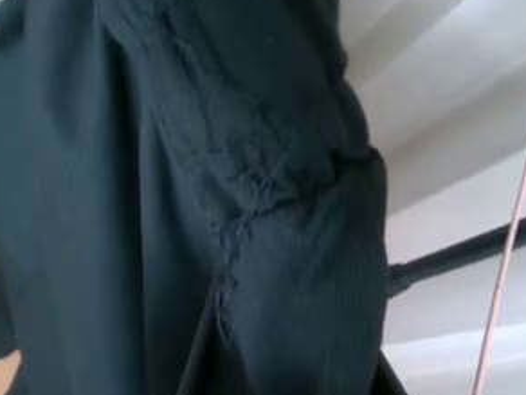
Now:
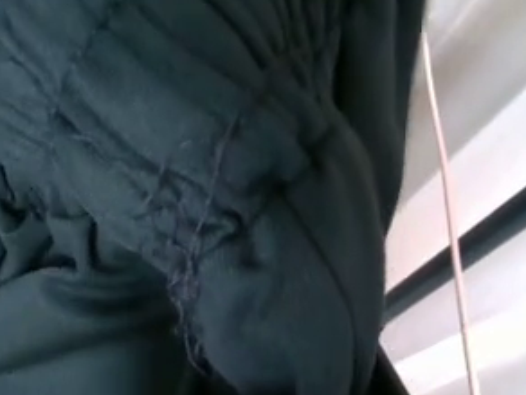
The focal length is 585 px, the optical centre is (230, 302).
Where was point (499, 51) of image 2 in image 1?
out of view
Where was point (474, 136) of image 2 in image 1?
out of view
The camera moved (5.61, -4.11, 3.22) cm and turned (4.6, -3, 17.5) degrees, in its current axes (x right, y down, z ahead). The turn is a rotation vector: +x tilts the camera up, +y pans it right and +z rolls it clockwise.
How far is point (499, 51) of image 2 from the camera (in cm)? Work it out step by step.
In image 1: out of view, so can't triangulate
Depth ~ 62.7 cm
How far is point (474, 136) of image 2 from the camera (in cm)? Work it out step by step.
In image 1: out of view, so can't triangulate
Depth ~ 71.3 cm
